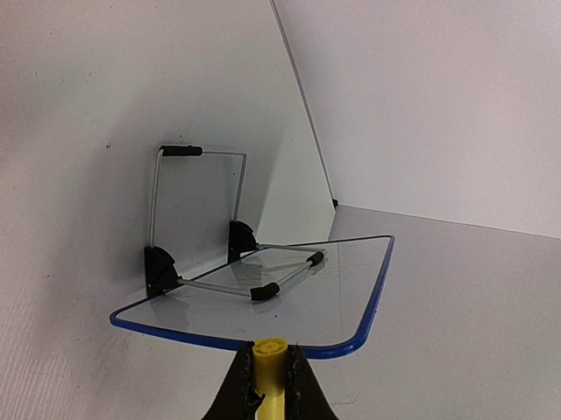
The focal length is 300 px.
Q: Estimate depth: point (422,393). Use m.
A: Approximately 0.647 meters.
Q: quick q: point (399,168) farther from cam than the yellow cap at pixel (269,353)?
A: Yes.
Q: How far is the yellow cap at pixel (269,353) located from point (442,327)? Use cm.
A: Approximately 87.1 centimeters.
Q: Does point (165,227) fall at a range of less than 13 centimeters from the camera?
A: No.
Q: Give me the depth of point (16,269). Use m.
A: Approximately 0.157 meters.
